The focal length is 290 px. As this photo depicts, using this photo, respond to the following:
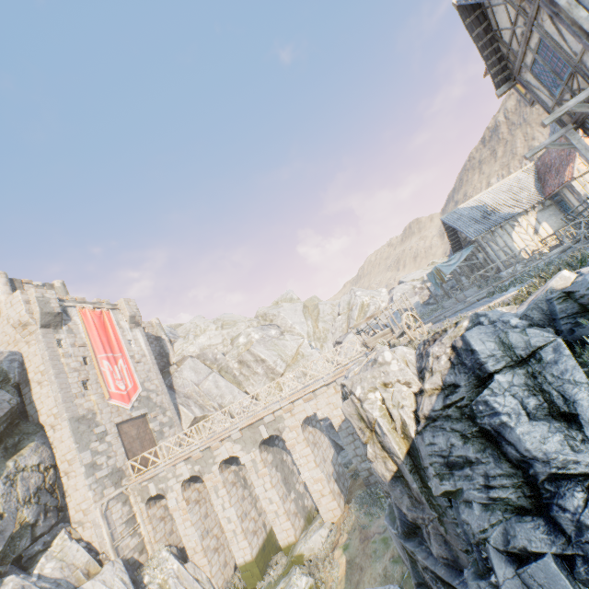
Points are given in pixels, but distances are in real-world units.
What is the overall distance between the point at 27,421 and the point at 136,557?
11.1 meters

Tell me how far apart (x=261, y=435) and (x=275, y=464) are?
252cm

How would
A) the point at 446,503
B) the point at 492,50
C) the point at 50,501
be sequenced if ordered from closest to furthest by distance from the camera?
the point at 446,503, the point at 492,50, the point at 50,501

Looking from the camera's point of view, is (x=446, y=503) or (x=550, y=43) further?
(x=550, y=43)

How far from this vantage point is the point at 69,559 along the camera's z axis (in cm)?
1556

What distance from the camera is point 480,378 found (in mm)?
5633

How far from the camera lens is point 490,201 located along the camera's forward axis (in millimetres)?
22734

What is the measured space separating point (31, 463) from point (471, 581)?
22107mm

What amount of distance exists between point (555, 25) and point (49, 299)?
29203 mm

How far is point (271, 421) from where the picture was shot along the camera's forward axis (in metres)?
17.5

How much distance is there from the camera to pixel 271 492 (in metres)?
17.0

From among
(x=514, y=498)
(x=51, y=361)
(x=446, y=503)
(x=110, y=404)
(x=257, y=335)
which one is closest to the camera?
(x=514, y=498)

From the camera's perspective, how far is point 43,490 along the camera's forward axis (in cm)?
1677

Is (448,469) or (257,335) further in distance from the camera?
(257,335)

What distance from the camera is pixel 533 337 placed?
5359 millimetres

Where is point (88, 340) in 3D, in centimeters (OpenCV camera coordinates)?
(-1566, 347, 2242)

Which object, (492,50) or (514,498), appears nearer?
(514,498)

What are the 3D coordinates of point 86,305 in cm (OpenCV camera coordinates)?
(-1708, 87, 2423)

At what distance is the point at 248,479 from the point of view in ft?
65.9

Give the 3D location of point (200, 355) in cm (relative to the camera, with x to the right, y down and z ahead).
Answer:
(-1143, 742, 3569)

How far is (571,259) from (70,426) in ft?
82.6

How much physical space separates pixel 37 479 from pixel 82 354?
793cm

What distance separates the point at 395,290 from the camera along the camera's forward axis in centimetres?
3838
